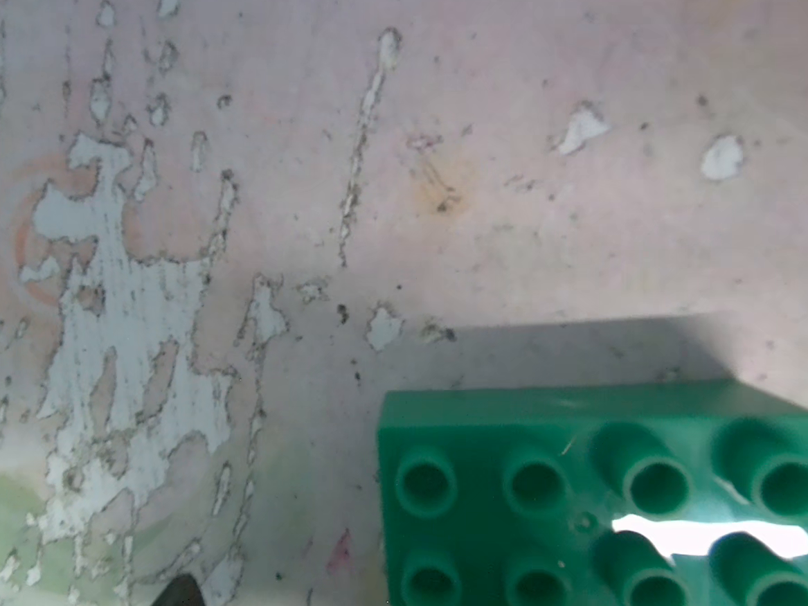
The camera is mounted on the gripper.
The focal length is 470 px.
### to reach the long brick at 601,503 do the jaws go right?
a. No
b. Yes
b.

